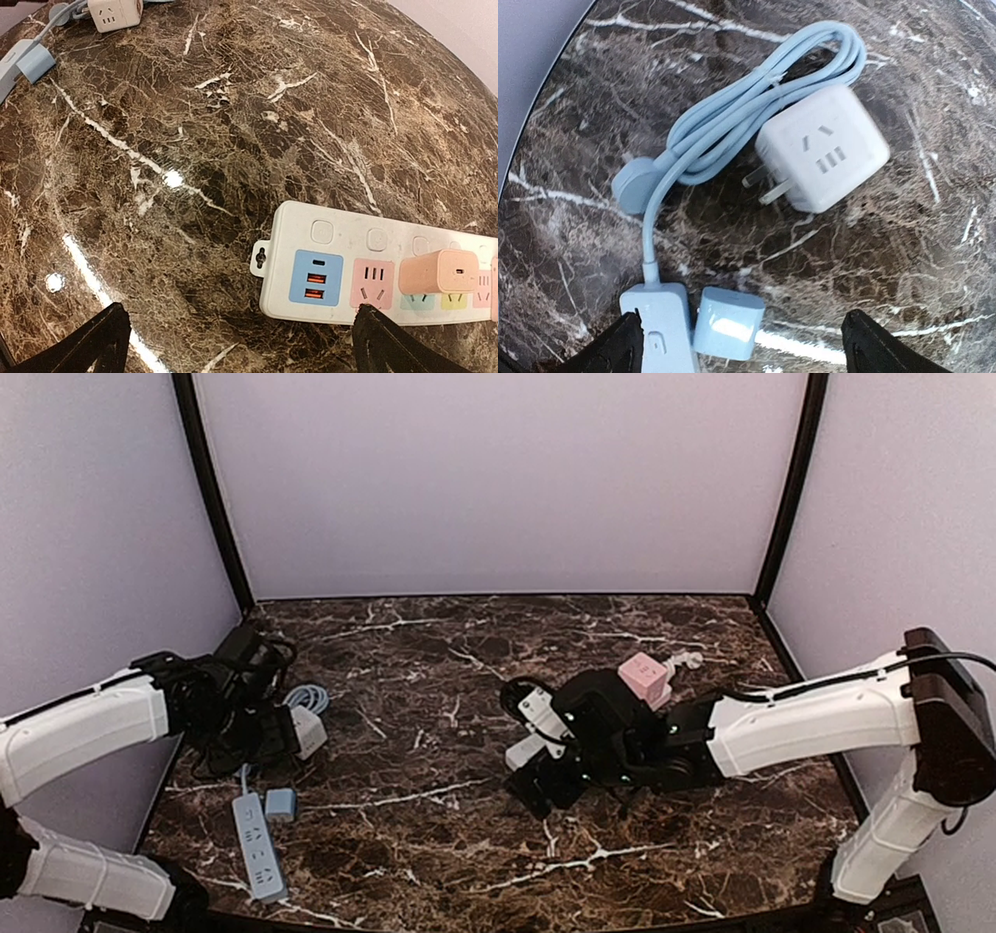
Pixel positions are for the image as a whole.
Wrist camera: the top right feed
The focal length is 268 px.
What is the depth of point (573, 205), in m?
0.182
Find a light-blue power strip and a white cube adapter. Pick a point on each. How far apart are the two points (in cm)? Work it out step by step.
Light-blue power strip: pixel (657, 326), depth: about 15.2 cm
White cube adapter: pixel (821, 155), depth: about 13.2 cm
Offset in the image plane: about 14.3 cm
Depth offset = 15.2 - 13.2 = 2.0 cm
Straight-line distance = sqrt(offset in the image plane^2 + depth offset^2) = sqrt(14.3^2 + 2.0^2) = 14.4 cm
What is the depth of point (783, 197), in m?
0.188
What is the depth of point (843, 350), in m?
0.182
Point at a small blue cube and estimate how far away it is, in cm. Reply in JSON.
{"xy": [728, 322], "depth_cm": 15.5}
